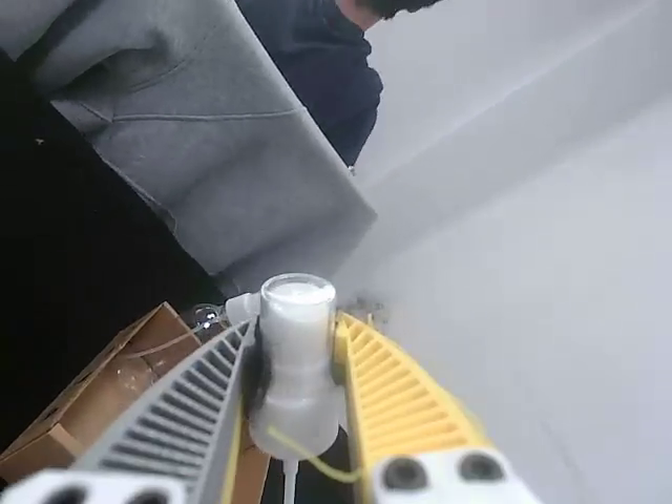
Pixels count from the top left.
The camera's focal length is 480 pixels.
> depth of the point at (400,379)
103mm
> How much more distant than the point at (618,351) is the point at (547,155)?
234mm
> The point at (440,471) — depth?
75mm
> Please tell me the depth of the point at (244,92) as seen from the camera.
504mm
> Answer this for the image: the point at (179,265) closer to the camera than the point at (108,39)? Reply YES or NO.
NO
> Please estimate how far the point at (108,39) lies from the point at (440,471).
477mm
